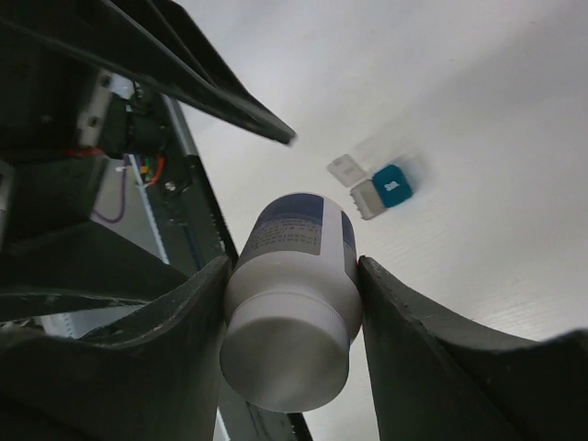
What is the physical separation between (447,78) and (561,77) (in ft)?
0.306

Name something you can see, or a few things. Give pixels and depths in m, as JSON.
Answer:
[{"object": "white bottle", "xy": [289, 322], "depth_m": 0.099}]

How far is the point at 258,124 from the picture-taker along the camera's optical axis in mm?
140

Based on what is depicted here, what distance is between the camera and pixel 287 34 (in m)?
0.450

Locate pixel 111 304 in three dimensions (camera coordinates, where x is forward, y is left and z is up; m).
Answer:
(0.160, 0.084, -0.037)

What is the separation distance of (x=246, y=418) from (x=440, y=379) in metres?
0.508

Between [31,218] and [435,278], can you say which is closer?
[31,218]

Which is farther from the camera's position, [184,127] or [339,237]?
[184,127]

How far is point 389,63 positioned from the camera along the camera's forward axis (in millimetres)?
382

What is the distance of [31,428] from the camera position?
0.042 meters

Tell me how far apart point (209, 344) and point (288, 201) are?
7.3 centimetres

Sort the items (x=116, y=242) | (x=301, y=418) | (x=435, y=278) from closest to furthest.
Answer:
(x=116, y=242) → (x=435, y=278) → (x=301, y=418)

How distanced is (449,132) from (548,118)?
3.18 inches

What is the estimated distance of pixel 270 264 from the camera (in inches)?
4.61

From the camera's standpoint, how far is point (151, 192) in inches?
23.27

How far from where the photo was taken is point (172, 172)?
558 millimetres

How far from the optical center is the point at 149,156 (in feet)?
1.851

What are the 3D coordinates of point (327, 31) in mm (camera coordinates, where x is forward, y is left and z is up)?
(420, -35, 225)
